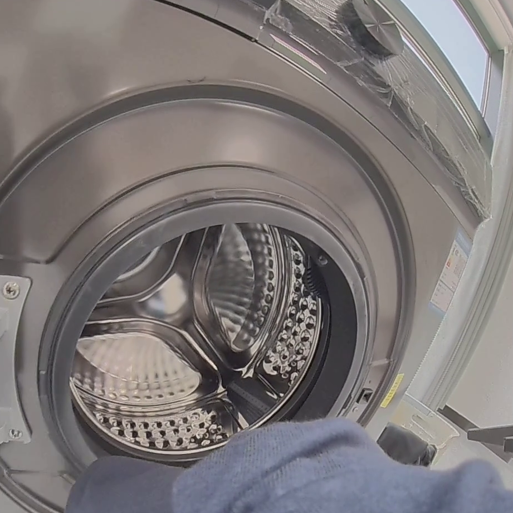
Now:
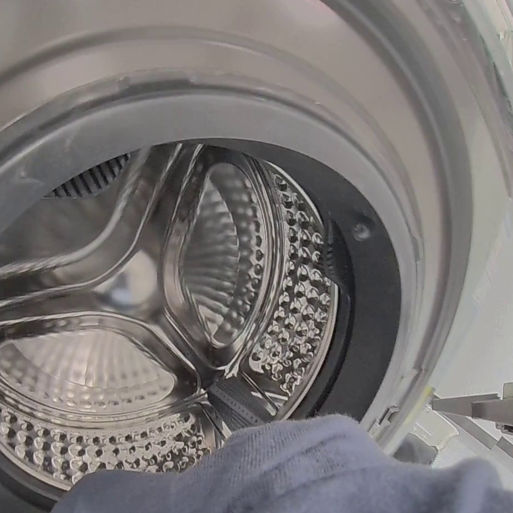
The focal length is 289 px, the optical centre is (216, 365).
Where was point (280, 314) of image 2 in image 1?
[288, 324]
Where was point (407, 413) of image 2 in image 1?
[383, 396]
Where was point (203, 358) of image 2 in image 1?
[224, 360]
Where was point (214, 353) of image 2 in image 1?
[233, 357]
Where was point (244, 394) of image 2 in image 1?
[260, 391]
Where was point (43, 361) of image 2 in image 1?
[99, 361]
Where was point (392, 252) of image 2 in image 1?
[342, 273]
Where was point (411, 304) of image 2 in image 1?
[366, 308]
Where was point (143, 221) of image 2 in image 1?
[178, 250]
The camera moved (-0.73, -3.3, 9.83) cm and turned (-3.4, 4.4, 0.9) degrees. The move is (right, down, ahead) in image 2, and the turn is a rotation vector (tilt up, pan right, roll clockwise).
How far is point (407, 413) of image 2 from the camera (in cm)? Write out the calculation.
Same point in image 1: (383, 396)
Lens distortion: too large to triangulate
Estimated depth ≈ 27.6 cm
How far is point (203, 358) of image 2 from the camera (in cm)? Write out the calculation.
Same point in image 1: (224, 360)
Lens distortion: small
Without the rotation = (224, 360) rotated by (3.4, -4.4, -0.9) degrees = (202, 343)
Shift in y = 343 − 358 = -15 px
Pixels from centre = 343 − 365 = -22 px
Depth = (focal length × move down − pixels from centre × move ahead) / shift = (289 × (-3.3) − (-22) × 9.83) / (-15) = (-953.7 − (-216.26)) / (-15) = -737.44 / (-15) = 49.2 cm
